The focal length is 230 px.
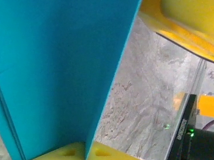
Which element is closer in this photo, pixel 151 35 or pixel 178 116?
pixel 151 35

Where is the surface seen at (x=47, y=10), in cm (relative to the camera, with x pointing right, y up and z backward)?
(-1.7, 2.0, -6.3)

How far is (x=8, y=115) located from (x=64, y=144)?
26 millimetres

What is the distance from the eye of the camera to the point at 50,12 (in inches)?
2.51

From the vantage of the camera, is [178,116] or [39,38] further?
[178,116]

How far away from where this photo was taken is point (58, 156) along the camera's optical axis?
0.08 metres

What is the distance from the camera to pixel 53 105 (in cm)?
7.7

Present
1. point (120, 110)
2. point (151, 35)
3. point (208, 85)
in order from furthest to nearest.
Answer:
point (208, 85), point (151, 35), point (120, 110)

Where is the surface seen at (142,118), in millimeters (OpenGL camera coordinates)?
(28, -31, -191)

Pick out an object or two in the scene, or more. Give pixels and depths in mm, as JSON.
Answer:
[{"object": "thin cyan-blue folded paper sheet", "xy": [60, 15], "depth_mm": 64}]

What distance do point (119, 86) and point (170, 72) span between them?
0.14 meters

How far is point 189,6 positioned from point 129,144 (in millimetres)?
132

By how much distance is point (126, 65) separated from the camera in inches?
5.83

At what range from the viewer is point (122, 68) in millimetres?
144

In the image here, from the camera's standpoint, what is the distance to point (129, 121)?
0.543 feet

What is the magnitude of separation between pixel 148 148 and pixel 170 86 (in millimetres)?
87

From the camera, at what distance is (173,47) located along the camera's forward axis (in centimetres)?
26.1

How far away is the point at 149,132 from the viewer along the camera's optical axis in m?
0.22
